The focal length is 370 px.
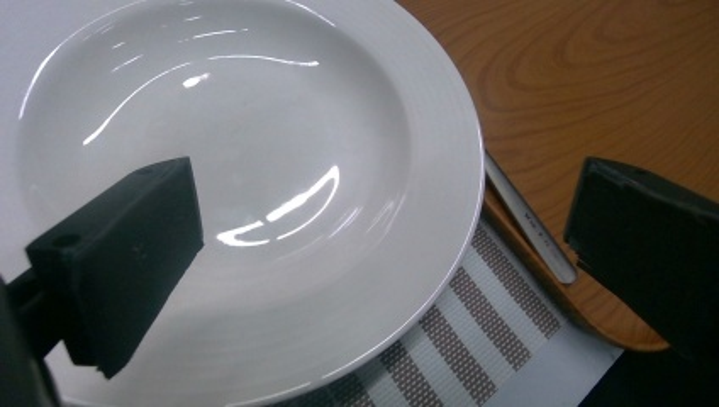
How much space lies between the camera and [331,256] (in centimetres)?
14.8

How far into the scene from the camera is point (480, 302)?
0.168m

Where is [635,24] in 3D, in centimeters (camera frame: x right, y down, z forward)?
(20.7, -13.5, 27.5)

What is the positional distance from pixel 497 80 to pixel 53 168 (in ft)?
0.750

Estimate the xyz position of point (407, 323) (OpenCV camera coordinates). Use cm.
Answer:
(1.6, 4.0, 12.3)

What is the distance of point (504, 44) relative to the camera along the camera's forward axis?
23.9cm

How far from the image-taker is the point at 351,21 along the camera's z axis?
189 millimetres

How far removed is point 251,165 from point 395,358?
4.13 inches

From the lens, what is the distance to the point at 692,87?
25.5 centimetres

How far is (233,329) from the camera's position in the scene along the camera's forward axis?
0.120 meters

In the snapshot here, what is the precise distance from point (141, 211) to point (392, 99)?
0.136 meters

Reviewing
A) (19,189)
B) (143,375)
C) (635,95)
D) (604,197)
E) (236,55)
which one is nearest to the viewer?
(604,197)

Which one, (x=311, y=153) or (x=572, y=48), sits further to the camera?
(x=572, y=48)

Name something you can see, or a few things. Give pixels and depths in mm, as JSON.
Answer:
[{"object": "plate", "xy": [255, 170], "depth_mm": 167}]

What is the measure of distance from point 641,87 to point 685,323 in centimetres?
24.6

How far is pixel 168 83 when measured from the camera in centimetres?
17.6

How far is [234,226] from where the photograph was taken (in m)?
0.155

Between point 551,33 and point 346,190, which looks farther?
point 551,33
